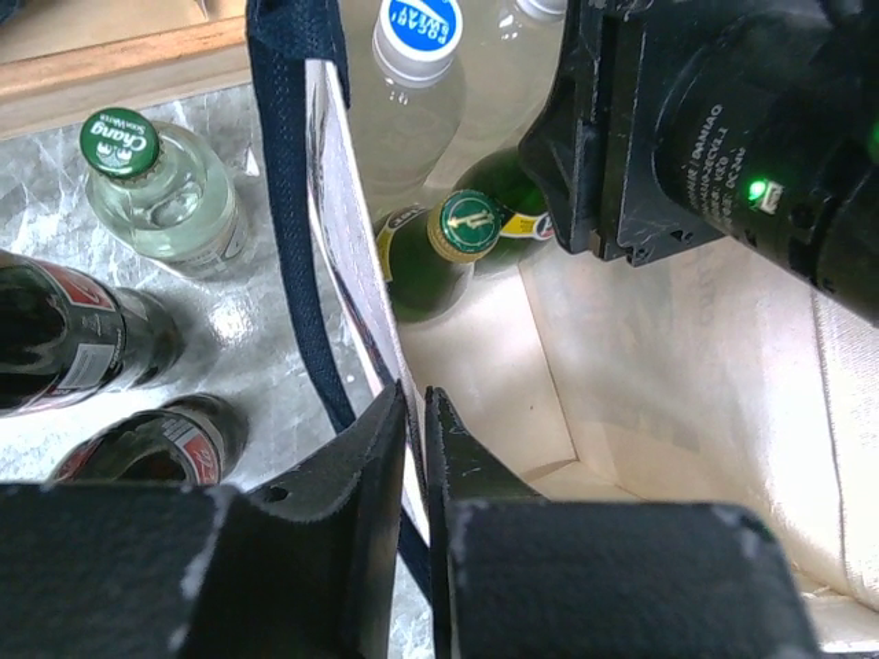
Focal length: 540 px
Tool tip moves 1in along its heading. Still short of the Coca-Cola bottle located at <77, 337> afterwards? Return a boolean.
true
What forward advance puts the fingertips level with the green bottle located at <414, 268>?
11.3cm
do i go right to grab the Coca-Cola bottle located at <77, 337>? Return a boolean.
false
